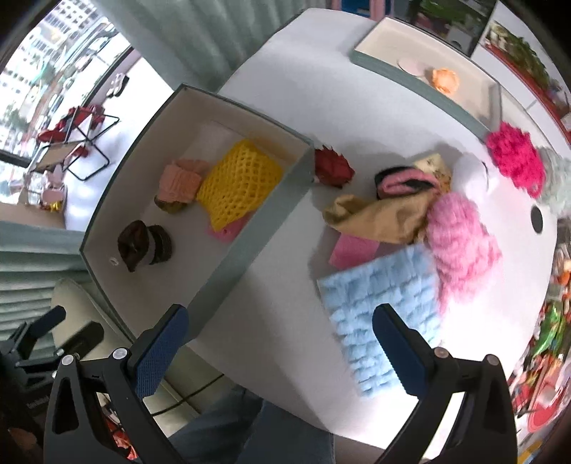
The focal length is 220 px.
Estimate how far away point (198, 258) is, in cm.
28.3
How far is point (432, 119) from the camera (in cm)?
24.1
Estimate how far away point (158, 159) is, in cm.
26.5
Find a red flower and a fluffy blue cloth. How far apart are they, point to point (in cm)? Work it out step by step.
Red flower: pixel (334, 171), depth ≈ 23.2 cm
Fluffy blue cloth: pixel (403, 279), depth ≈ 20.7 cm
Offset across the image ≈ 13.9 cm
Depth offset = 23.2 − 20.7 = 2.5 cm
Distance = √(offset across the image² + depth offset²) = √(13.9² + 2.5²) = 14.1 cm
